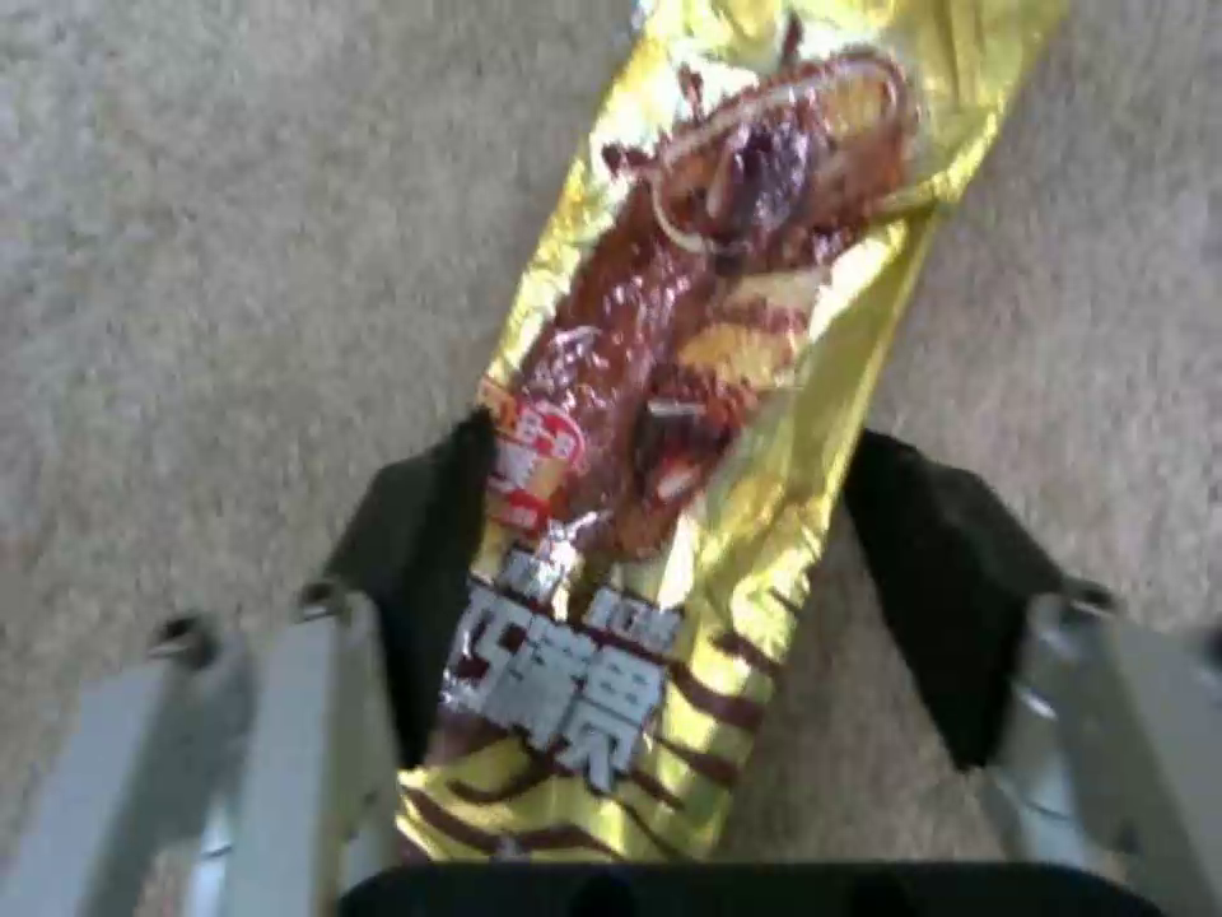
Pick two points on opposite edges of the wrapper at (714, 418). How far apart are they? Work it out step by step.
True size ≈ 7.2 cm
Edges: (502, 333), (844, 471)
Size in pixels = √((844 − 502)² + (471 − 333)²) = 369 px
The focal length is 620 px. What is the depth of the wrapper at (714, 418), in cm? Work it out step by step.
Depth = focal length × true size ÷ size in pixels = 620 × 7.2 ÷ 369 = 12.1 cm
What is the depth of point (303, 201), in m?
0.147
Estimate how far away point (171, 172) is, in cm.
14.9
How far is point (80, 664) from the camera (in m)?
0.128
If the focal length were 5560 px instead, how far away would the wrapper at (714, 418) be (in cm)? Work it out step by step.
Depth = focal length × true size ÷ size in pixels = 5560 × 7.2 ÷ 369 = 108.5 cm
